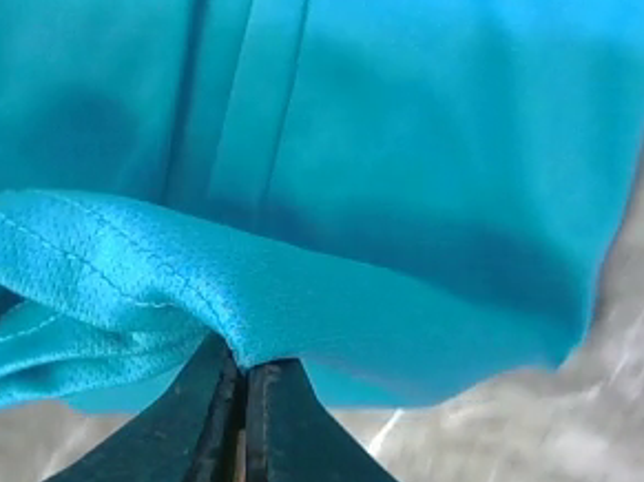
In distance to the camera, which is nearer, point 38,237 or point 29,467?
point 38,237

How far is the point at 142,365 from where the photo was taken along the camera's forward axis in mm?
152

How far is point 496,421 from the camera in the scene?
258 millimetres

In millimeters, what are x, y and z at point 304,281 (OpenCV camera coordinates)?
(-3, 7, 156)

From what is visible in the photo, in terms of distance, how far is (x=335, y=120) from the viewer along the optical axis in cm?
24.2

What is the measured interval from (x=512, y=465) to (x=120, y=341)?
15.0 cm

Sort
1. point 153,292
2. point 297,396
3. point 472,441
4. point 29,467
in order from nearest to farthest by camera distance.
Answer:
point 297,396, point 153,292, point 472,441, point 29,467

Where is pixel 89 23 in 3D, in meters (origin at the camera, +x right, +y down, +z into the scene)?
(-0.072, -0.067, 0.264)

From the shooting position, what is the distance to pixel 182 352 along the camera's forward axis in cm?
14.9

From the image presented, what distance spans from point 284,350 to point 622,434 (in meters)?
0.152

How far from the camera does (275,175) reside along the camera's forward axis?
0.251m

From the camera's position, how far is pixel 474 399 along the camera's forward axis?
0.259 metres

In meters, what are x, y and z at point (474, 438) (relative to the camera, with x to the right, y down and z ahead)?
(0.045, 0.059, 0.261)

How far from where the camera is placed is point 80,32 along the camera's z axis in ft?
0.870

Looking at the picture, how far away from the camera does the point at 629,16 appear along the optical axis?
0.706ft

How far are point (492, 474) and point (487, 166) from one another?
0.094m

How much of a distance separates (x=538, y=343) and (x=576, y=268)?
0.074ft

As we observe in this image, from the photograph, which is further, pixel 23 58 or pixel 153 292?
pixel 23 58

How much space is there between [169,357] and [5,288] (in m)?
0.037

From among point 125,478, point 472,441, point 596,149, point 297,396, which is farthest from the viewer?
point 472,441

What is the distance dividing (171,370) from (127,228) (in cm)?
2.9

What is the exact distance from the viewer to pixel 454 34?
0.748ft

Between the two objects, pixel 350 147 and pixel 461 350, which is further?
pixel 350 147
